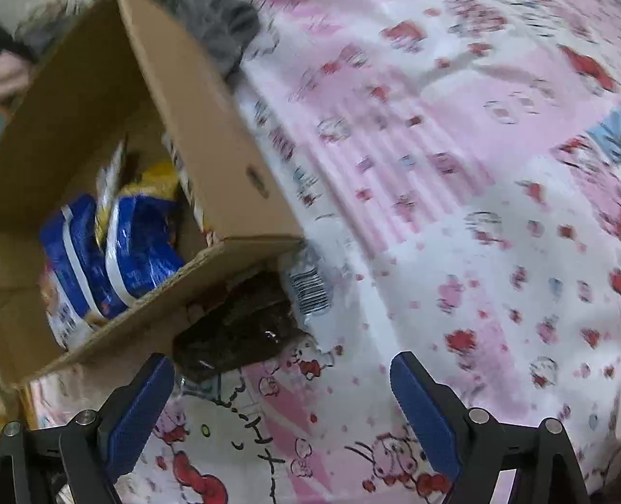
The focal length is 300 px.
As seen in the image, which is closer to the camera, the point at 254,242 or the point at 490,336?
the point at 254,242

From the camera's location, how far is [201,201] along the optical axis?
0.079 m

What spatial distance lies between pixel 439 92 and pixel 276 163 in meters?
0.114

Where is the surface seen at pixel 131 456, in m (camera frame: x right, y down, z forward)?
(-0.050, 0.058, 0.059)

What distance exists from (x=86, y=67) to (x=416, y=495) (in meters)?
0.335

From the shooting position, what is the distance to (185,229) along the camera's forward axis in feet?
0.605

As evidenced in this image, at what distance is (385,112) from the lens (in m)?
0.161

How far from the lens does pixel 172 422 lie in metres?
0.178

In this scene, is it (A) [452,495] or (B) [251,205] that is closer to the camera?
(A) [452,495]

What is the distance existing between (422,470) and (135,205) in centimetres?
22.3

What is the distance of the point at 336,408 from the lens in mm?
142

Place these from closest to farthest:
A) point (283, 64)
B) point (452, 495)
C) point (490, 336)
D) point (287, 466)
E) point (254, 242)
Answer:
1. point (452, 495)
2. point (254, 242)
3. point (490, 336)
4. point (287, 466)
5. point (283, 64)

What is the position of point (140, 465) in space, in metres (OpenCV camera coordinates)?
(-0.144, 0.186, 0.177)

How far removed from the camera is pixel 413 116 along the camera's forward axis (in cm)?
15.3

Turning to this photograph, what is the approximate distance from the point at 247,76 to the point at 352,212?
0.482 feet

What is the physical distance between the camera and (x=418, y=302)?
5.42 inches

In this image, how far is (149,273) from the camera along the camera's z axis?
0.514 ft

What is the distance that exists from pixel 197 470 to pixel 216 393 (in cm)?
7.0

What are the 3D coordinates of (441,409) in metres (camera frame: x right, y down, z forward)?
(0.039, 0.044, 0.071)

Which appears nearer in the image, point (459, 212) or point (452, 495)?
point (452, 495)

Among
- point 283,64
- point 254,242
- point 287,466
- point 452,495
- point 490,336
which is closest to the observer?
point 452,495

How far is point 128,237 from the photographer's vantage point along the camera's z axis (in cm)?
15.2

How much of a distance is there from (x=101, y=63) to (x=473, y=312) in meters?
0.275
